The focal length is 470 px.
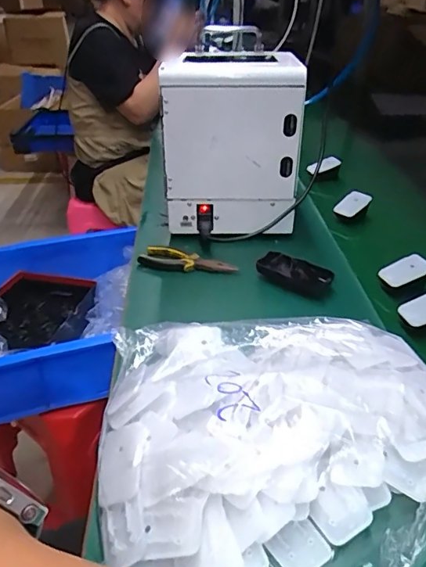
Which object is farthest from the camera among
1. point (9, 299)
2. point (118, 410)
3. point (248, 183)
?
point (9, 299)

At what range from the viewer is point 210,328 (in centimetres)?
58.3

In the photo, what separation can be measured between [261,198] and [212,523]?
21.07 inches

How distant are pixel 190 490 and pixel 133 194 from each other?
3.925 feet

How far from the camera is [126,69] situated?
53.05 inches

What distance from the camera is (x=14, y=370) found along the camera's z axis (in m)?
0.804

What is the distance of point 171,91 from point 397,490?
1.912 feet

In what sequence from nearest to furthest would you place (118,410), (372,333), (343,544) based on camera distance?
1. (343,544)
2. (118,410)
3. (372,333)

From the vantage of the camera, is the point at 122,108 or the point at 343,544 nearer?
the point at 343,544

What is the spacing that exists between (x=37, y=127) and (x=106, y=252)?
1202 millimetres

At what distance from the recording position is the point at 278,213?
794mm

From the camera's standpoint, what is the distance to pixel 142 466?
0.400m

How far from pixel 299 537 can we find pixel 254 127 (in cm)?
55.6

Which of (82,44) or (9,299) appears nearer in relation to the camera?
(9,299)

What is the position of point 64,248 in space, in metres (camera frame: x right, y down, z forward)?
(-0.347, -0.082, 1.097)

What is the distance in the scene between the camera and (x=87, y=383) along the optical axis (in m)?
0.831

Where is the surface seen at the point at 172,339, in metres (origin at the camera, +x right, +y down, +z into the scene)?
(-0.049, 0.069, 0.576)

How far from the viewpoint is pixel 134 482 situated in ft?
1.277

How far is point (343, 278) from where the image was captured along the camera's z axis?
0.717m

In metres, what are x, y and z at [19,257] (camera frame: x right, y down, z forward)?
(-0.442, -0.059, 1.074)

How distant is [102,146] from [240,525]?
51.59 inches

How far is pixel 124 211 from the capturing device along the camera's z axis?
4.940 feet

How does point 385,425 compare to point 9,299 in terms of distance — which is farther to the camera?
point 9,299
